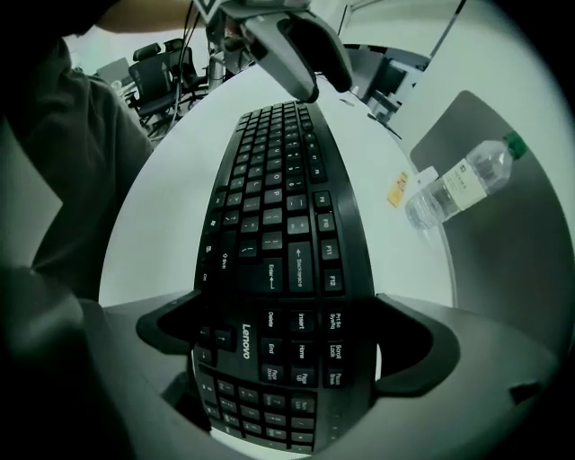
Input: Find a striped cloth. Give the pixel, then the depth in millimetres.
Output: This image doesn't seem to have a striped cloth in it.
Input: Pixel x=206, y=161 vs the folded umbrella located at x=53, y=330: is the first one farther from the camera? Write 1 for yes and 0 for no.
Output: I can't see the folded umbrella here.
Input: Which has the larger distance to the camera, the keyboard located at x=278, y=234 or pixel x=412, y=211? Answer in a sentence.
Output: Checking the keyboard located at x=278, y=234 against pixel x=412, y=211, the farther from the camera turns out to be pixel x=412, y=211.
